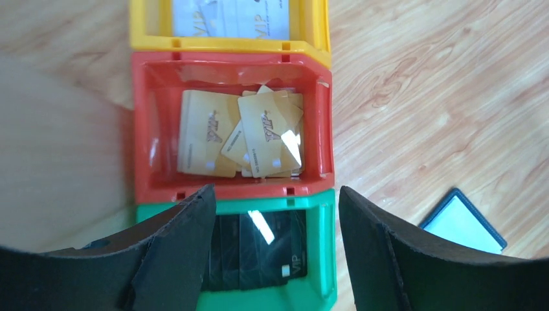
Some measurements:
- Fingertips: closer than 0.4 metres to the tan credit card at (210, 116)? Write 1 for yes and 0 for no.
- 1
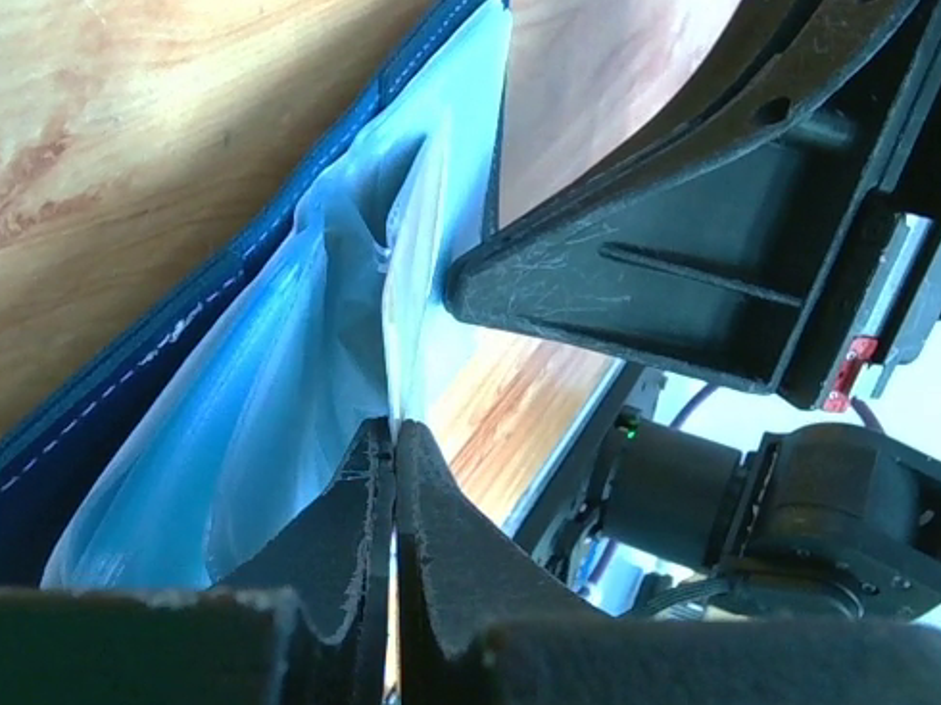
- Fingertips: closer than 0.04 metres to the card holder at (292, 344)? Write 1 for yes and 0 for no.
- 1
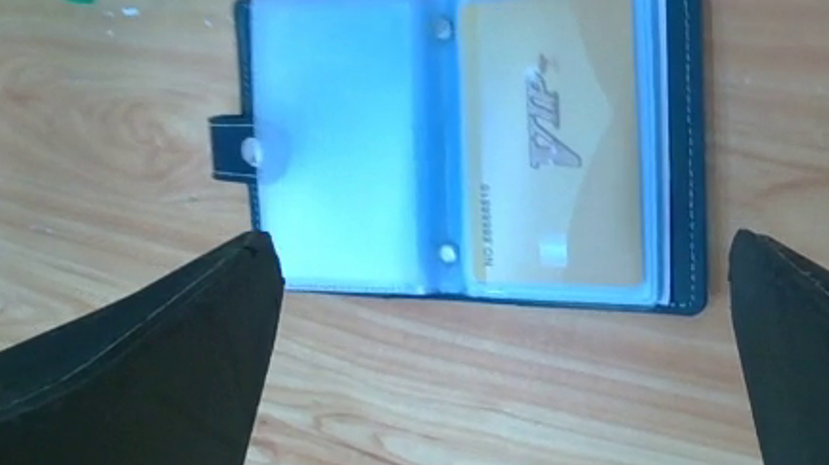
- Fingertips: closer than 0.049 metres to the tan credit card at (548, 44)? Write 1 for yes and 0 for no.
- 0
